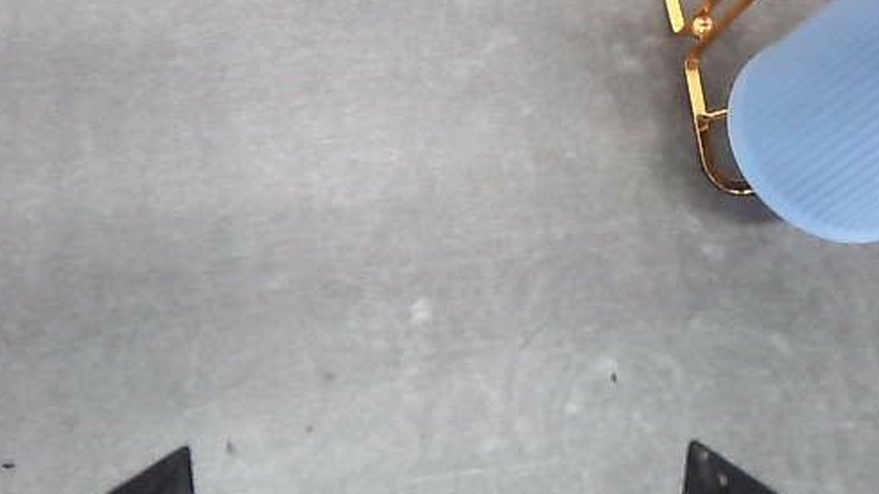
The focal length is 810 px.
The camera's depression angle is 72°.
